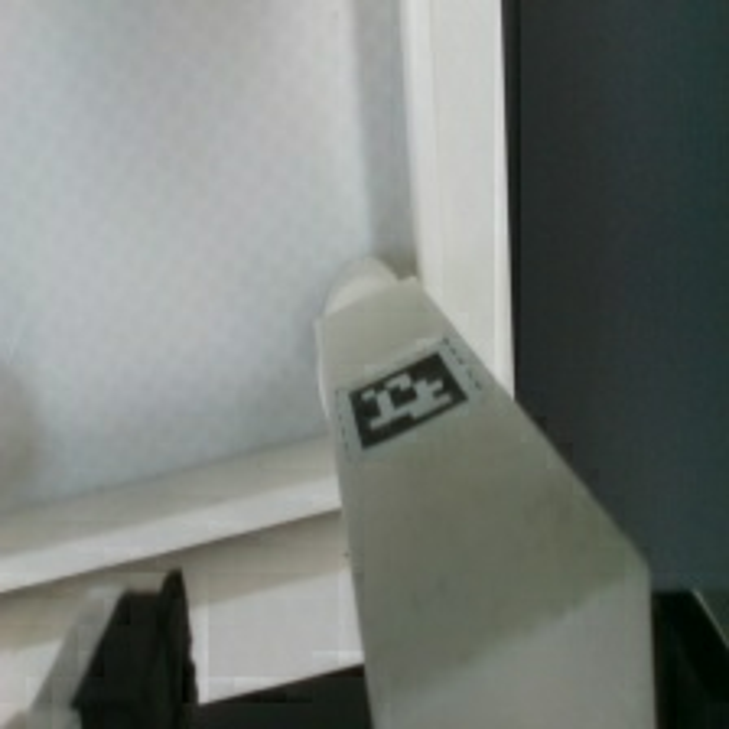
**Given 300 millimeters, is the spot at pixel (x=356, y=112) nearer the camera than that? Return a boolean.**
True

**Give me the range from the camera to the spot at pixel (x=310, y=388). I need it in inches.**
That's 7.5 inches.

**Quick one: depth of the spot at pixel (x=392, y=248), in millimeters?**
I'd say 186 millimeters.

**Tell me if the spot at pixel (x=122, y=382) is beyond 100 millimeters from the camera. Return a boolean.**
True

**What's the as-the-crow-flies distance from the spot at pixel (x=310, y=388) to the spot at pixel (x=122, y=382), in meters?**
I get 0.069 meters.

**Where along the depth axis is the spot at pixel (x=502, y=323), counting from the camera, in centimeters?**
Close to 16.6 centimeters.

